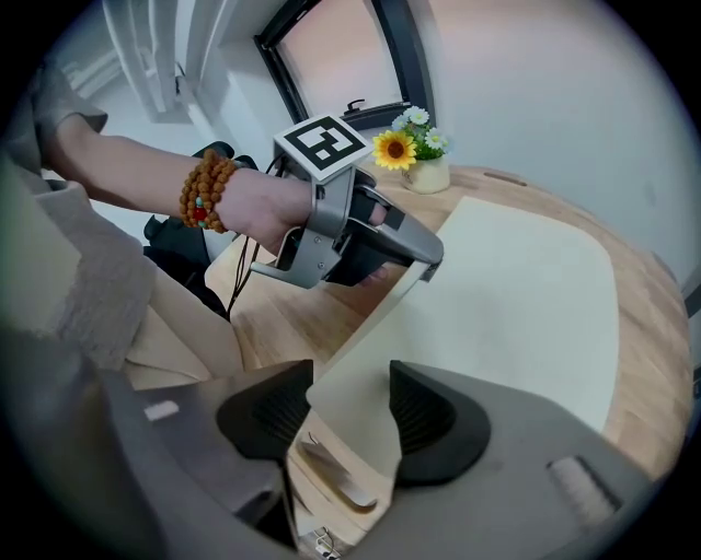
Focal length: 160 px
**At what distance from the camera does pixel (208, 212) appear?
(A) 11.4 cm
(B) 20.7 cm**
A

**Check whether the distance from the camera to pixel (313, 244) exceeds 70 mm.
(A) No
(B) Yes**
B

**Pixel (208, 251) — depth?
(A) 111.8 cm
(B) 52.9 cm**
A

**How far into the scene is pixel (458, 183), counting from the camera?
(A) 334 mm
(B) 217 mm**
A

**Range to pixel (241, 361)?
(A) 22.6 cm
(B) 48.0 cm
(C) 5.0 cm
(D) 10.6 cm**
A

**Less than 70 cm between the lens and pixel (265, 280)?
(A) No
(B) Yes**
B

